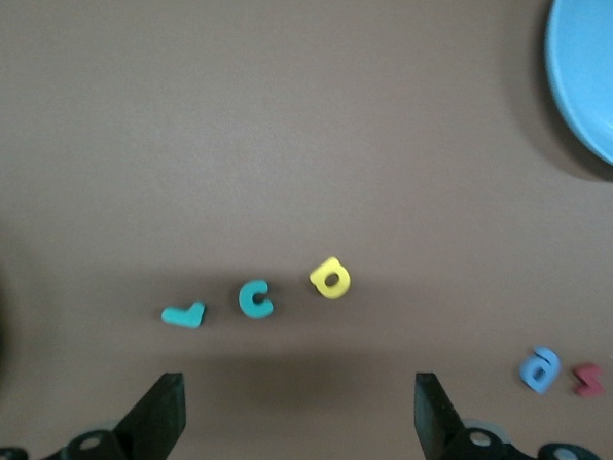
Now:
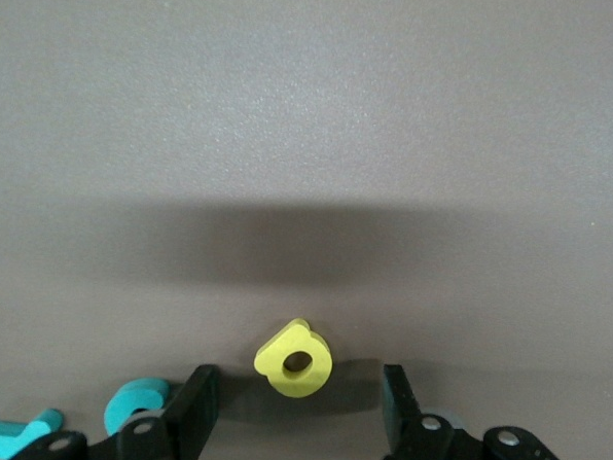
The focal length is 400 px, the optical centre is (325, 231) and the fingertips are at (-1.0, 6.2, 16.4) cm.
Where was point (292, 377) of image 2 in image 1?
[329, 287]
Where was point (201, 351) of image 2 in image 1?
[279, 272]
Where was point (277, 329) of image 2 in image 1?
[322, 261]
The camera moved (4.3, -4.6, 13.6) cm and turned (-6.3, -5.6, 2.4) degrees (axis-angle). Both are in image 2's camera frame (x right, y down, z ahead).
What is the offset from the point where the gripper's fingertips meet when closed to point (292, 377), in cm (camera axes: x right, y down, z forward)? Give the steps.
In image 1: (329, 287)
Lens distortion: small
Corrected for the turn = (329, 287) rotated by (6.3, 5.6, -2.4) degrees = (369, 242)
Parallax in y = 242 − 377 = -135 px
Pixels from centre = 242 − 231 = 11 px
Depth = (focal length × move down − pixels from centre × move ahead) ÷ parallax = (400 × (-4.6) − 11 × 13.6) ÷ (-135) = (-1840 − 149.6) ÷ (-135) = -1989.6 ÷ (-135) = 14.7 cm
Right of the camera = (x − centre x) × depth ÷ focal length = (292 − 325) × 14.7 ÷ 400 = -1.2 cm
Down from the camera = (y − centre y) × depth ÷ focal length = (377 − 231) × 14.7 ÷ 400 = 5.4 cm
From the fingertips = (right, down, depth) − fingertips = (-1.2, 5.4, 14.7) − (-1.0, 6.2, 16.4) = (-0.2, -0.8, -1.7) cm
Would the fingertips close on that exact spot? maybe
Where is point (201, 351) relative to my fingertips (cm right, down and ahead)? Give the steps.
In image 1: (279, 272)
Lens distortion: small
Corrected for the turn = (279, 272) rotated by (6.3, 5.6, -2.4) degrees = (319, 229)
Parallax in y = 229 − 351 = -122 px
Pixels from centre = 229 − 231 = -2 px
Depth = (focal length × move down − pixels from centre × move ahead) ÷ parallax = (400 × (-4.6) − (-2) × 13.6) ÷ (-122) = (-1840 − (-27.2)) ÷ (-122) = -1812.8 ÷ (-122) = 14.9 cm
Right of the camera = (x − centre x) × depth ÷ focal length = (201 − 325) × 14.9 ÷ 400 = -4.6 cm
Down from the camera = (y − centre y) × depth ÷ focal length = (351 − 231) × 14.9 ÷ 400 = 4.5 cm
From the fingertips = (right, down, depth) − fingertips = (-4.6, 4.5, 14.9) − (-1.0, 6.2, 16.4) = (-3.6, -1.7, -1.5) cm
Would the fingertips close on that exact spot? no
